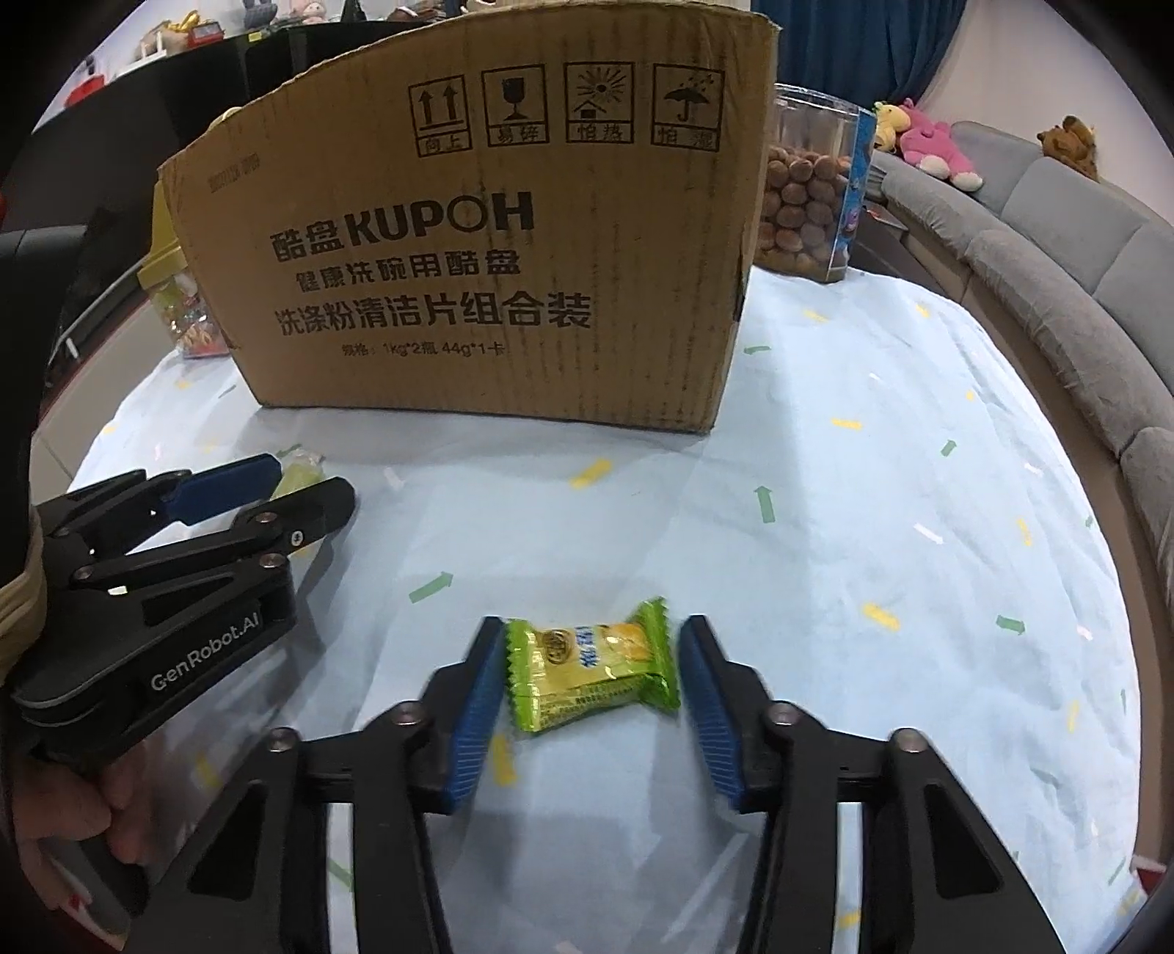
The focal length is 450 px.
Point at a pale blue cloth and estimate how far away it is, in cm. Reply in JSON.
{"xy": [931, 528], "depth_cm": 14.4}
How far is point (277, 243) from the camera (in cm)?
11.6
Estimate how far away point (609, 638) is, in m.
0.114
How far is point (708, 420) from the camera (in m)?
0.168
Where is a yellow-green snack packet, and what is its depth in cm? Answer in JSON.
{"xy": [564, 674], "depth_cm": 10.8}
